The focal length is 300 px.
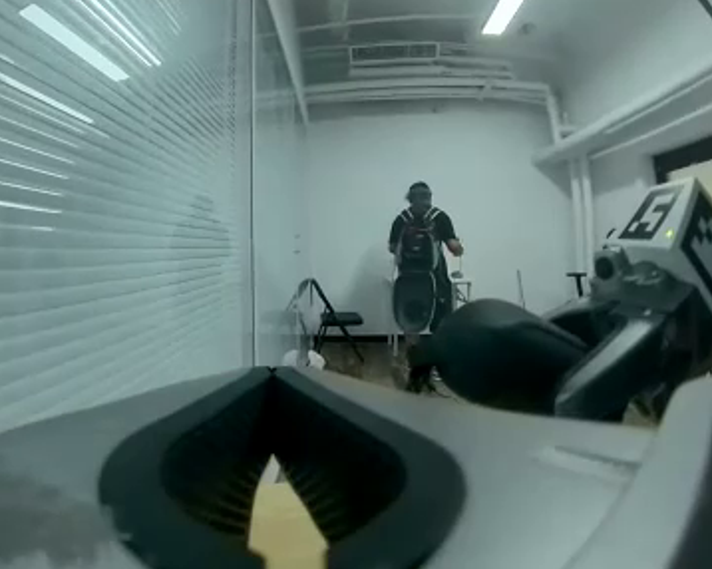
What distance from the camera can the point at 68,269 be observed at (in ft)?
0.792

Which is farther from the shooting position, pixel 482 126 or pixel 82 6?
pixel 482 126

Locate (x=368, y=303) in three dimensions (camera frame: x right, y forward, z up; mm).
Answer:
(146, 3539, -213)

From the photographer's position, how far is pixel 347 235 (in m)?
3.418

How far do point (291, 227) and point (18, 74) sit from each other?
5.766ft

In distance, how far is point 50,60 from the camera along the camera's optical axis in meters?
0.152

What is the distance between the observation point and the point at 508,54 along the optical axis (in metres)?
2.998

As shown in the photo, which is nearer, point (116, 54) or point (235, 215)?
point (116, 54)

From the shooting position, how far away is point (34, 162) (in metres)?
0.171

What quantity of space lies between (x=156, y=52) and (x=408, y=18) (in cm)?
304.4

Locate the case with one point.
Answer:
[512, 355]

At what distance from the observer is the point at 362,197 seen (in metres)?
3.398

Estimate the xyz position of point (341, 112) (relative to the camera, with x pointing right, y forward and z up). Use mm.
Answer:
(-85, 3262, 2041)

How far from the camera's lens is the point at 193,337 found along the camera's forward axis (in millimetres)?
575

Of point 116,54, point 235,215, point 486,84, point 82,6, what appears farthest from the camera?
point 486,84

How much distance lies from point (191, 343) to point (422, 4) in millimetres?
3558

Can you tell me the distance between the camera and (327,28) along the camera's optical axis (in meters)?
2.352

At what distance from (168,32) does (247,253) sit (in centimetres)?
67.9
